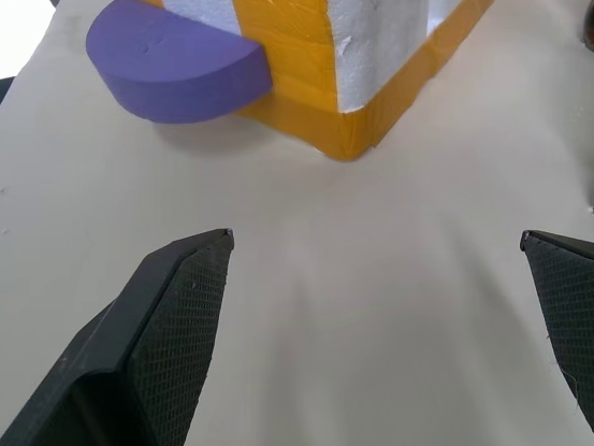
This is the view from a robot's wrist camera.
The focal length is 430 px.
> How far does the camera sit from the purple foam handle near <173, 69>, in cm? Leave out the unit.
18.9
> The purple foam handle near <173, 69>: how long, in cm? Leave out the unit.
9.0
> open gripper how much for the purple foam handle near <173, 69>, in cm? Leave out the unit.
5.2
